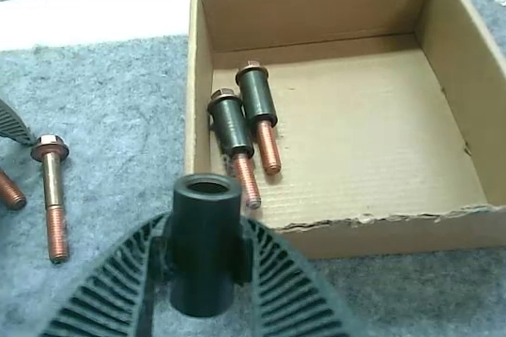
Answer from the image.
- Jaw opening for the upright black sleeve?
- 1.0 inches
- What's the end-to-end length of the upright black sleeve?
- 1.6 inches
